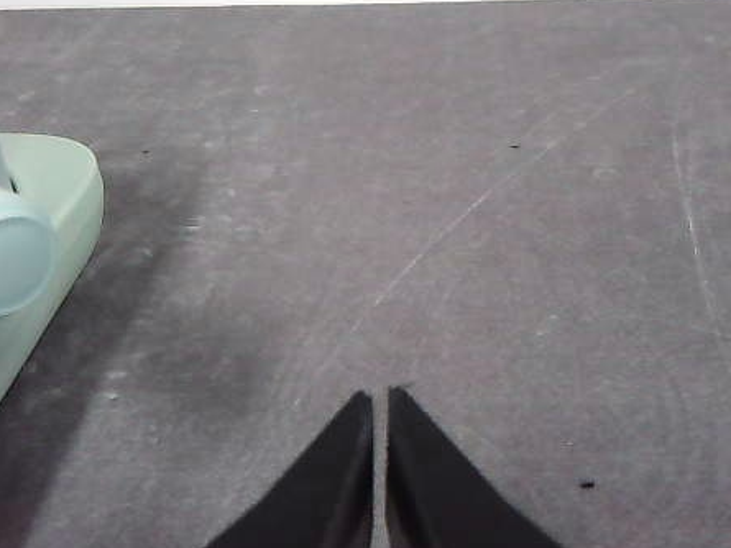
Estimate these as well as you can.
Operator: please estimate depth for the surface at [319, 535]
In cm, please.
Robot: 8.1 cm
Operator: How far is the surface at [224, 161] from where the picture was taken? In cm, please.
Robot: 43.8 cm
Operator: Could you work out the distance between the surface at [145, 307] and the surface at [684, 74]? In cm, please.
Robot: 40.6 cm
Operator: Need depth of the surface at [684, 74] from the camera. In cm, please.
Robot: 51.9 cm
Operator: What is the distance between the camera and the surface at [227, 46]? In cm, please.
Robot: 59.5 cm
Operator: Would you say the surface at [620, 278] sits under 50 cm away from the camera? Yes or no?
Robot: Yes
